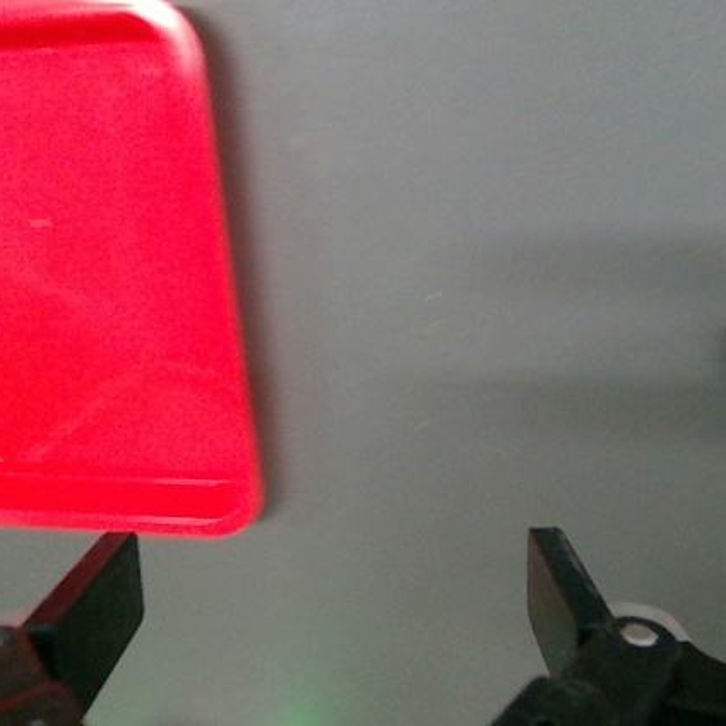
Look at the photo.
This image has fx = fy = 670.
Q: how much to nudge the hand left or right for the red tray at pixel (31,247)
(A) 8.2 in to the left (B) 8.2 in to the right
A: A
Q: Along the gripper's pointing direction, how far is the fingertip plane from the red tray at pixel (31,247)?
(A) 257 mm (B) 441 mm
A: A
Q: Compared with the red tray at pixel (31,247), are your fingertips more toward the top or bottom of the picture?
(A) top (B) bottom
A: B
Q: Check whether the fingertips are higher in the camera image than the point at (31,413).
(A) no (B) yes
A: A
